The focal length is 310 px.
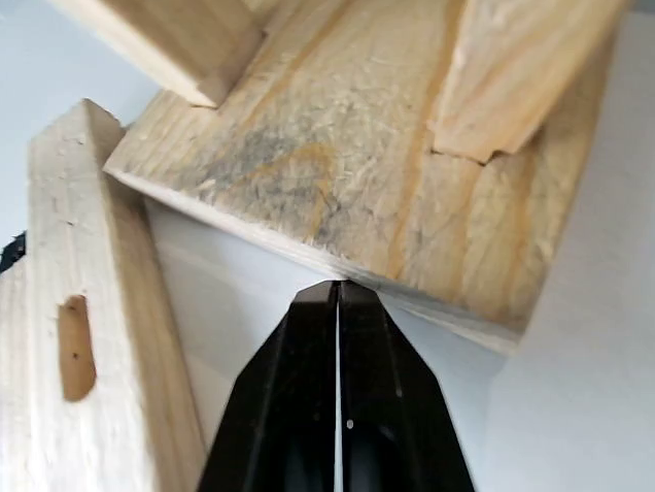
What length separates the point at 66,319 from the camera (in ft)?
0.393

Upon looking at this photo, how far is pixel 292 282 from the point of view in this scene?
11.7cm

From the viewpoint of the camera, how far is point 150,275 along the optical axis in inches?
5.23

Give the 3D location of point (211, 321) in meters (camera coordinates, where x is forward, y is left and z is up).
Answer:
(0.124, 0.046, -0.030)

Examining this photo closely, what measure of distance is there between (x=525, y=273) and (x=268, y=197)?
71 millimetres

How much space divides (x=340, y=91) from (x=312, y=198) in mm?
43

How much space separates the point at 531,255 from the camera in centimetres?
6.5

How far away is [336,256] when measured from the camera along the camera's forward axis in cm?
8.2

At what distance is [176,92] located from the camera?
0.461 ft

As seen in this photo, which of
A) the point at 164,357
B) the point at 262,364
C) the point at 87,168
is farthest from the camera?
the point at 87,168

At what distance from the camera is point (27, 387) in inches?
4.62

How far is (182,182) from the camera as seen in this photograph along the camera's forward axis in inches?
4.61

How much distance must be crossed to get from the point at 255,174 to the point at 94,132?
4.78 inches

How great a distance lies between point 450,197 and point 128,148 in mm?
138

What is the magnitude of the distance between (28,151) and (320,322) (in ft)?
0.693

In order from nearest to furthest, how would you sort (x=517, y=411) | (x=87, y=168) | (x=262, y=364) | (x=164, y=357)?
(x=262, y=364) < (x=517, y=411) < (x=164, y=357) < (x=87, y=168)

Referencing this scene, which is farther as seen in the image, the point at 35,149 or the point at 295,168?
the point at 35,149

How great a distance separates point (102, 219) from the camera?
135mm

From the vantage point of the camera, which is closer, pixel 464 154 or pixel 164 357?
pixel 464 154

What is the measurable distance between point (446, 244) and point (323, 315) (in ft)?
0.110

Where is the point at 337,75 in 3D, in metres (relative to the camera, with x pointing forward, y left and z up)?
(0.113, -0.003, 0.059)

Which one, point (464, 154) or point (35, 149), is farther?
point (35, 149)

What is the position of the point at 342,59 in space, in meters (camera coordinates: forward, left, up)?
(0.116, -0.005, 0.066)
